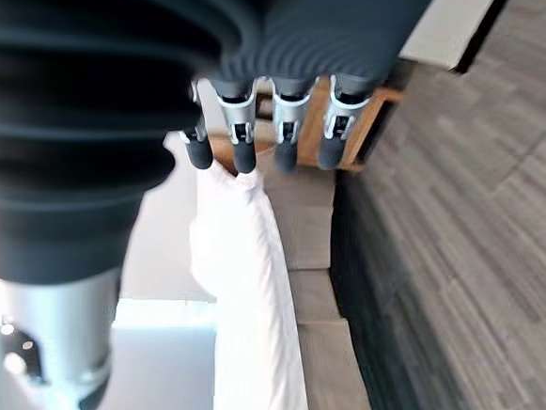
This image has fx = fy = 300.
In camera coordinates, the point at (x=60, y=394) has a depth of 10.3 centimeters.
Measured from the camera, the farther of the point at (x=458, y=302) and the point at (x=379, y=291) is the point at (x=379, y=291).
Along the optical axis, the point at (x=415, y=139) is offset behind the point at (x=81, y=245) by 96.9 centimeters.
